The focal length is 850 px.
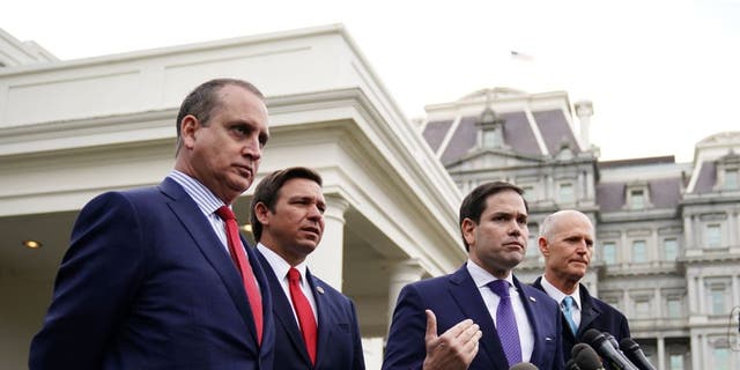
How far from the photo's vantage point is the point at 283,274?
4508mm

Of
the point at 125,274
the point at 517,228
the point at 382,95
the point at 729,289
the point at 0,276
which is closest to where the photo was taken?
the point at 125,274

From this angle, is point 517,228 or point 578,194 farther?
point 578,194

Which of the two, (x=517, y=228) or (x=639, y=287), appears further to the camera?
(x=639, y=287)

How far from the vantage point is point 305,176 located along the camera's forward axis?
188 inches

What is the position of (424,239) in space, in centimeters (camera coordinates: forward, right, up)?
(1770, 114, -114)

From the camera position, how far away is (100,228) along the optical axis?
2518 millimetres

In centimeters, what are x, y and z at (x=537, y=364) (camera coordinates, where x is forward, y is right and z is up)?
(414, 81, -88)

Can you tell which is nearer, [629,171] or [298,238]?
[298,238]

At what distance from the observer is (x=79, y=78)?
14734mm

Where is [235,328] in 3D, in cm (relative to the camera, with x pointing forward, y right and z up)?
(260, -41, -44)

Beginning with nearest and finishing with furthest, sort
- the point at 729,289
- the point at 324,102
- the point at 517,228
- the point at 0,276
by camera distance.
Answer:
the point at 517,228
the point at 324,102
the point at 0,276
the point at 729,289

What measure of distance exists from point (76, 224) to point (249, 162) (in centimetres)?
60

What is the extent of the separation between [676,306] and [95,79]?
51.9 metres

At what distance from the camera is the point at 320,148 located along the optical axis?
12.8 meters

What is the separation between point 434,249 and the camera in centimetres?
1853

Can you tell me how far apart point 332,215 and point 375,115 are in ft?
5.65

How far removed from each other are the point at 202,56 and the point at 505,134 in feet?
153

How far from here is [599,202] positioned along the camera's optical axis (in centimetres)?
6109

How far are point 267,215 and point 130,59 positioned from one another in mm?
10685

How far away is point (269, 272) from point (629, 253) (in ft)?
193

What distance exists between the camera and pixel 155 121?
13453 millimetres

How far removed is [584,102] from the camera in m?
61.9
